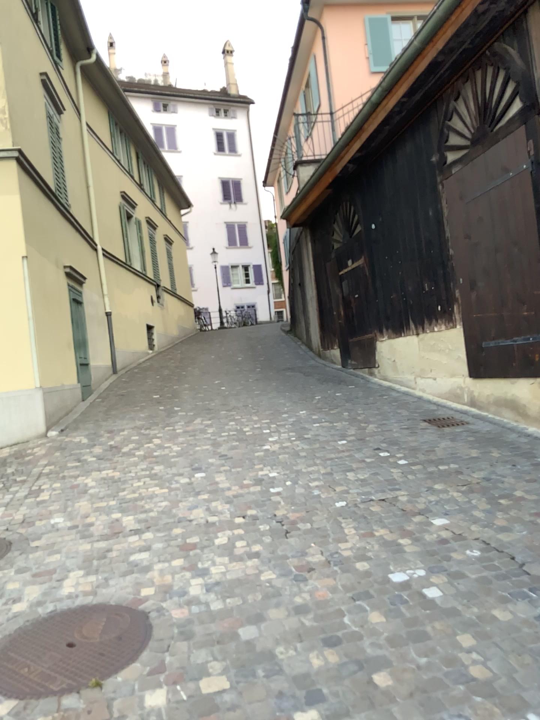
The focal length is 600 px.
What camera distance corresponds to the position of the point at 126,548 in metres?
3.82

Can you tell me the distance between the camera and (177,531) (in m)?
4.03

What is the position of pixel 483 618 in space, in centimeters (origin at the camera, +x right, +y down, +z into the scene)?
(96, 117, 268)

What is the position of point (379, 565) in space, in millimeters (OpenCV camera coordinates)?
(594, 1134, 3266)

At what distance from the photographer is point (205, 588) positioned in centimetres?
318

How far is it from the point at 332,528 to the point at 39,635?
181 cm

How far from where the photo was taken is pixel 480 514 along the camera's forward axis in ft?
12.6

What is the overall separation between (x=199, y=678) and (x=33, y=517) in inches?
106

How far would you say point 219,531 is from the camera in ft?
13.0

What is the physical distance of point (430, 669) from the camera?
236cm

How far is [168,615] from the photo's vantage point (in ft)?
9.61

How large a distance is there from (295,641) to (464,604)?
83cm

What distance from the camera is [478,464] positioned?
492 cm

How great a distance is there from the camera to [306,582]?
3148 millimetres

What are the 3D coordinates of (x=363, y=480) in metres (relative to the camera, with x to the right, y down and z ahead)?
(0.73, 0.98, 4.78)
